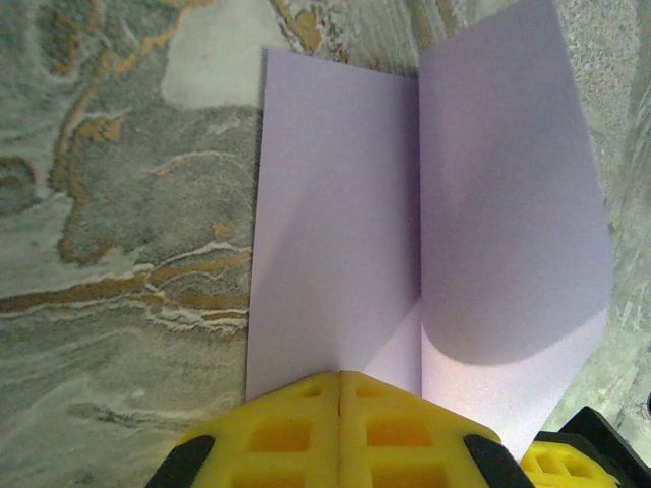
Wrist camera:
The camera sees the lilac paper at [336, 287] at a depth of 0.079 meters.
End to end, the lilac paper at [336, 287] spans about 0.061 meters.
